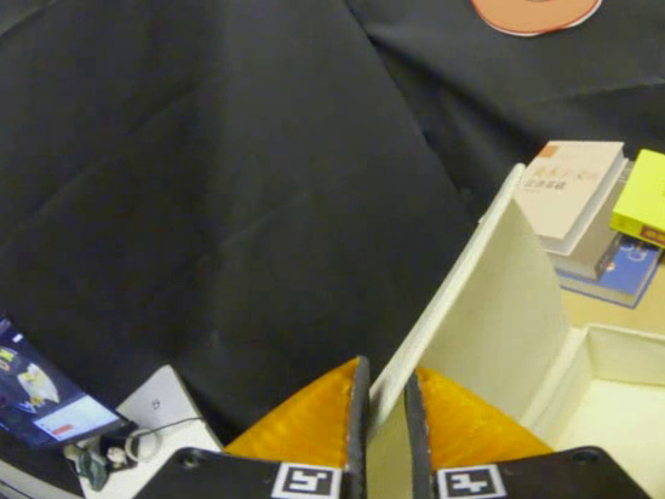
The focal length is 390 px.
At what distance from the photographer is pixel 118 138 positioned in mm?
691

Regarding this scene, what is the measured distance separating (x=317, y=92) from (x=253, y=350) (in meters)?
0.72

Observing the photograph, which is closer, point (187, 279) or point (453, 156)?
point (187, 279)

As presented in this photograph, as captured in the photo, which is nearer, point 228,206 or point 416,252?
point 228,206

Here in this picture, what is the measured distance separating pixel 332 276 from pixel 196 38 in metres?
0.70

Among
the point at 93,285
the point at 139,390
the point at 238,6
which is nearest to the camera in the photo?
the point at 238,6

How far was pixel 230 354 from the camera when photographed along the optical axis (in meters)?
0.93

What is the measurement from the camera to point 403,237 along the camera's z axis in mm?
978

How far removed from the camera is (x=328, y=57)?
2.584 ft

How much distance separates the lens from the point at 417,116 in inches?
36.94

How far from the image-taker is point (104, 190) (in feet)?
2.35

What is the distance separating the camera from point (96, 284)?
2.535 ft

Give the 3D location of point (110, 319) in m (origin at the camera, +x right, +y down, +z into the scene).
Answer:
(-0.535, 0.211, 0.811)

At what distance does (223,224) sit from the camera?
833 mm

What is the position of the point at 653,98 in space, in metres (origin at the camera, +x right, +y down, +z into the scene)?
(0.599, -0.305, 0.493)

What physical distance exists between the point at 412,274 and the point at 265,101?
2.014ft

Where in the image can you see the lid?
(487, 299)

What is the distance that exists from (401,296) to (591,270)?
1.968ft
